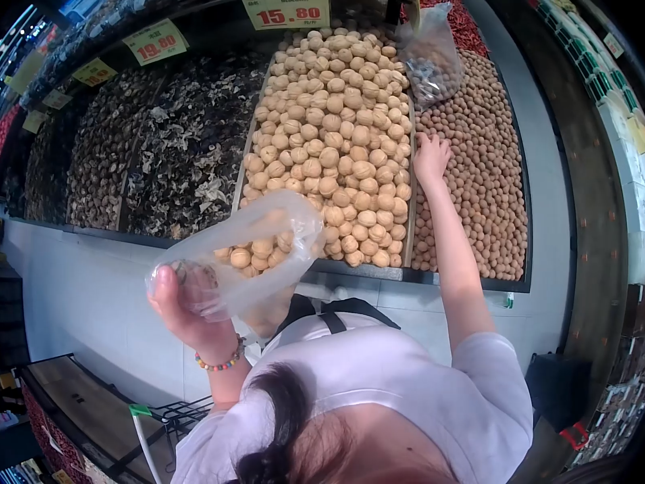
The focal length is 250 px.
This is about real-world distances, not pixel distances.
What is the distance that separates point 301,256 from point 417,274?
1.034 feet

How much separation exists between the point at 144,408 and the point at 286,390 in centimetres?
69.8

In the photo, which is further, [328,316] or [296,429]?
[328,316]

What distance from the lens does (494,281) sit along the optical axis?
51.1 centimetres

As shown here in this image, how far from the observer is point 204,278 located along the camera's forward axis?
0.658ft

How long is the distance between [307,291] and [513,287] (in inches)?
41.31

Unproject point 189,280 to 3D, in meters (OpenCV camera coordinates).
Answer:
(-0.112, 0.032, 0.186)

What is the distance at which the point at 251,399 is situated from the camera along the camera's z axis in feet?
0.69

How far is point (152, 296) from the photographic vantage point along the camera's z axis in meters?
0.17

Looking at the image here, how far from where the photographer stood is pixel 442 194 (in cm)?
42.6

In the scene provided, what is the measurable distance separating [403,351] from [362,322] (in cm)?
22.3

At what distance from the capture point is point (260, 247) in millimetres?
388

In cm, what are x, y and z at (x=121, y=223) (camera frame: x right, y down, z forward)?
(-61.4, -6.5, 57.5)

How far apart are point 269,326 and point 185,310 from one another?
224 mm

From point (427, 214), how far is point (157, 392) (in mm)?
1885

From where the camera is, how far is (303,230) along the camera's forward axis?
0.36 meters

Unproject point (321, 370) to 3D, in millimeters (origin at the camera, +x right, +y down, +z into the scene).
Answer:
(0, 136, 238)

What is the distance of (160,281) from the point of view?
0.16m

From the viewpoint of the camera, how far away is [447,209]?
411 millimetres
